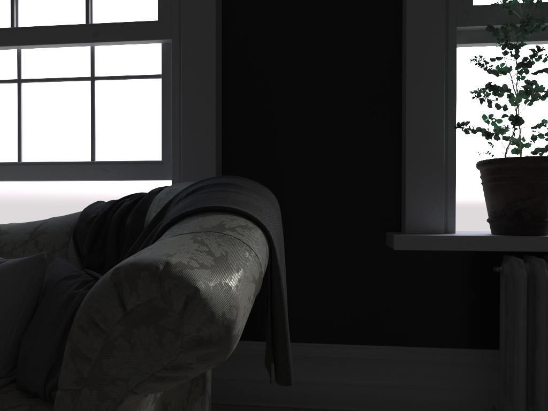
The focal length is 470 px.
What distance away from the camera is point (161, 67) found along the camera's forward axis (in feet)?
8.23

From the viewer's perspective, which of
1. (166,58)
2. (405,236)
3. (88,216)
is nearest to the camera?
(88,216)

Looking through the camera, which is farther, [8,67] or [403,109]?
[8,67]

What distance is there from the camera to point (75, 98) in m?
2.59

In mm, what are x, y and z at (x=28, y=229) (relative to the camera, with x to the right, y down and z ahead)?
(-1048, 61, 2027)

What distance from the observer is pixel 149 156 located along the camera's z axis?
254cm

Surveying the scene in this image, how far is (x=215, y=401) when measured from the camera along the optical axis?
8.21 feet

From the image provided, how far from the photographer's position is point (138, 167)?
252 cm

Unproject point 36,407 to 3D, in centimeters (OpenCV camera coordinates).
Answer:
(-69, 56, 139)

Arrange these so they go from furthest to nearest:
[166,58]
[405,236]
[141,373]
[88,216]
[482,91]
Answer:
[166,58], [482,91], [405,236], [88,216], [141,373]

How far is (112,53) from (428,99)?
5.47ft

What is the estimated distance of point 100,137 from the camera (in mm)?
2573

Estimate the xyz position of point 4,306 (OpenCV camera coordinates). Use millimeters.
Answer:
(-870, 294, 1528)

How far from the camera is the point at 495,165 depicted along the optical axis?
82.5 inches

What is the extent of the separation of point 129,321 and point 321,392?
1823 mm

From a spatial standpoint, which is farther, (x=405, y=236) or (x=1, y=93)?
(x=1, y=93)

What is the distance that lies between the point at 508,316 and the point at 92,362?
1.86 metres

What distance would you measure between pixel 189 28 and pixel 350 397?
204 cm

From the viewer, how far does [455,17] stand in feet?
7.44

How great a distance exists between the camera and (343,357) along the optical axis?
2.44 metres

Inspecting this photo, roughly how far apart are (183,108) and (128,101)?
36cm

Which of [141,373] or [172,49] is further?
[172,49]

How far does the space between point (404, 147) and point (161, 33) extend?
1365mm
